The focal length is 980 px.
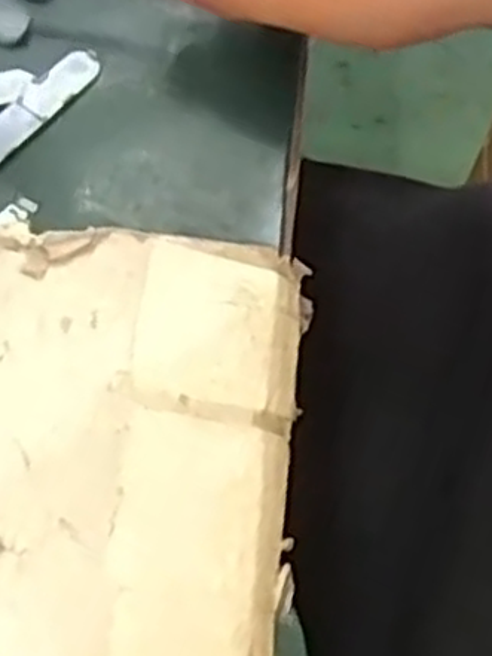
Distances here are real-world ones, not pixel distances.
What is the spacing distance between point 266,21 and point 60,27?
0.324ft

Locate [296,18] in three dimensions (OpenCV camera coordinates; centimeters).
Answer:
(1.8, -10.6, 32.8)

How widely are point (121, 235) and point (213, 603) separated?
12.5 cm

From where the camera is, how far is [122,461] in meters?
0.325

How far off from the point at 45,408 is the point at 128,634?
7.3cm

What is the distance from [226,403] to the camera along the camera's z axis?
1.091ft

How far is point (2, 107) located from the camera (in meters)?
0.364

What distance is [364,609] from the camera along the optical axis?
0.448m

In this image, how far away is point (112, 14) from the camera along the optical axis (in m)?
0.380

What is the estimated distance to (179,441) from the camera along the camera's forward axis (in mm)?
329

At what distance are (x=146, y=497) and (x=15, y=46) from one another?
18.5 centimetres

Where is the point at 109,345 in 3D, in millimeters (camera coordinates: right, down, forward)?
(-47, 6, 336)

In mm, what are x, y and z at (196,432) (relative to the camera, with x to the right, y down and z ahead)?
(-16, 33, 330)

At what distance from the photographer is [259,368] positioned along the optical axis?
0.337 meters

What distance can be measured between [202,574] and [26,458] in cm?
6.6

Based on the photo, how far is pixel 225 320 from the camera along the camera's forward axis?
34.2 centimetres

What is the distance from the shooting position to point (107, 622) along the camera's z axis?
0.308 meters

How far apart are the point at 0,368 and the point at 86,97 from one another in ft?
0.365
